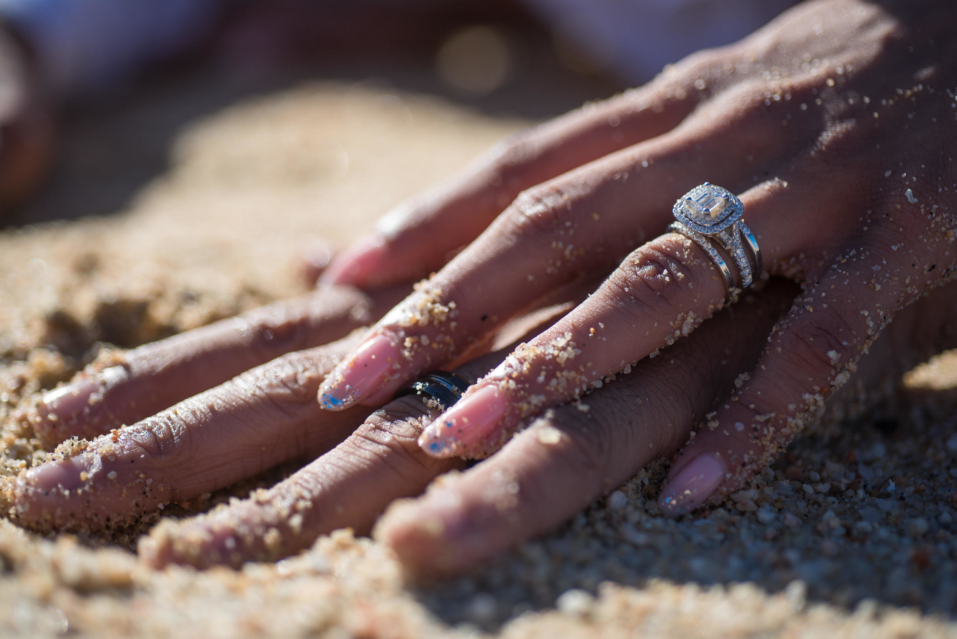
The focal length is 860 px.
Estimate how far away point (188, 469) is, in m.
0.17
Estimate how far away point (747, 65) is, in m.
0.20
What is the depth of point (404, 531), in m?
0.13
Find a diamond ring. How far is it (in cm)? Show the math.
Location: (720, 227)
Opposite edges: (690, 190), (753, 280)
Span in the image = √((753 − 690)² + (280 − 190)²) = 110 px
Actual span ≈ 2.1 cm
Depth = focal length × actual span ÷ span in the image = 860 × 2.1 ÷ 110 = 16.4 cm
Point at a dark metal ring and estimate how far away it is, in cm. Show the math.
Location: (436, 388)
Opposite edges: (399, 388), (468, 386)
Span in the image = √((468 − 399)² + (388 − 386)²) = 69 px
Actual span ≈ 1.3 cm
Depth = focal length × actual span ÷ span in the image = 860 × 1.3 ÷ 69 = 16.2 cm
